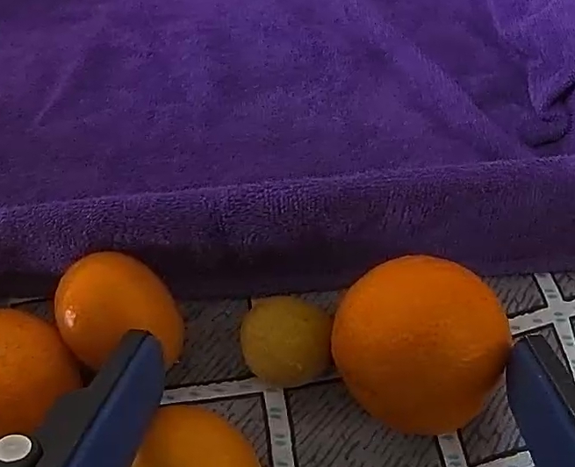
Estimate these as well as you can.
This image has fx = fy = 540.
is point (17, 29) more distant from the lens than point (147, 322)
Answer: Yes
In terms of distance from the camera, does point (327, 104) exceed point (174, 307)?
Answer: Yes
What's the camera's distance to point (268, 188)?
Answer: 13.2 centimetres
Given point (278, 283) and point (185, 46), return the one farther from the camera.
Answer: Point (185, 46)
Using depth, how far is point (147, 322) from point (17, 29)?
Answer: 21.2 centimetres
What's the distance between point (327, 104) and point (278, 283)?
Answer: 7.8 centimetres
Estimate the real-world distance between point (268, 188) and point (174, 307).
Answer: 3.9 centimetres
